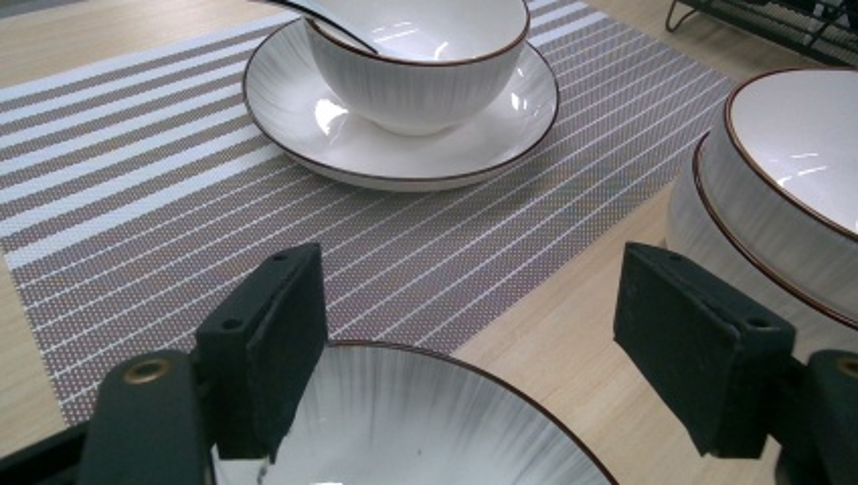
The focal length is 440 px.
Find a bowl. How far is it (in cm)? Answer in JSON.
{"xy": [421, 85], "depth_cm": 19.7}
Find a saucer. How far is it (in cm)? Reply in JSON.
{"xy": [349, 150], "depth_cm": 24.9}
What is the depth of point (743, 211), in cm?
14.7
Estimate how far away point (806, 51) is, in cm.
31.8
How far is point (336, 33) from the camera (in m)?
0.209
